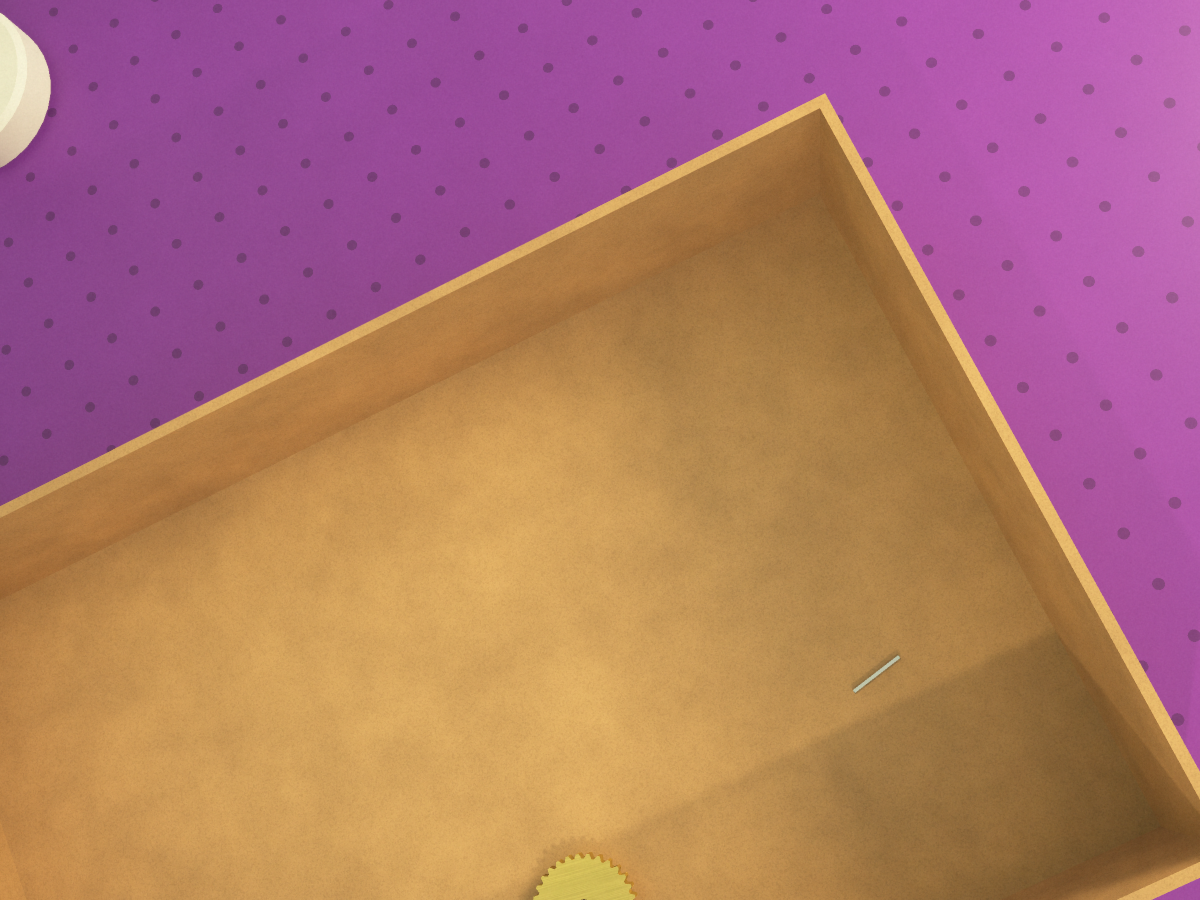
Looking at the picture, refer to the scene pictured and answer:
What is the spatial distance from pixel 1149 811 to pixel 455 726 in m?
0.371

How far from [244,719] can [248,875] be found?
0.086 m

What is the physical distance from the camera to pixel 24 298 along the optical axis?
34.02 inches

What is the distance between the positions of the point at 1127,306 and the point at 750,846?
1.184 ft

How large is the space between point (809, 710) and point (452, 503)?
0.233 metres

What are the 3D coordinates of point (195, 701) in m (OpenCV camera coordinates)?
(-0.235, 0.146, 0.796)

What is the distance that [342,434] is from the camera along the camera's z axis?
2.663 ft

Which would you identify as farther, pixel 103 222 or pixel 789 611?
pixel 103 222

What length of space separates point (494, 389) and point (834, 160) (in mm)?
236

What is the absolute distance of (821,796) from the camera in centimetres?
73.3

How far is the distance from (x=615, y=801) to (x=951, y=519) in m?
0.240

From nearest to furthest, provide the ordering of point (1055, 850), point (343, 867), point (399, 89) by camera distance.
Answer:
point (1055, 850) → point (343, 867) → point (399, 89)

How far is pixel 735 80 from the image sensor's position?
818mm

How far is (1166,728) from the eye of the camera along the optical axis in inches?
23.76

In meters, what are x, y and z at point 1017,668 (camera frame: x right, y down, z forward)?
(0.222, 0.116, 0.729)

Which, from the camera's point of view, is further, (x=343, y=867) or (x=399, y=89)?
(x=399, y=89)

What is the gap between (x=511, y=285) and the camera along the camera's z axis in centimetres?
71.9

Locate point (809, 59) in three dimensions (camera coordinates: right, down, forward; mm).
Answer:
(124, -232, 813)

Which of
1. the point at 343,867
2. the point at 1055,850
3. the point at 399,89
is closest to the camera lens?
the point at 1055,850

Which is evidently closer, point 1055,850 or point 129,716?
point 1055,850

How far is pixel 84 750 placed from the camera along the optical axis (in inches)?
31.52

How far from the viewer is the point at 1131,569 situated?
0.733 metres

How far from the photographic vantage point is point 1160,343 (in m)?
0.752
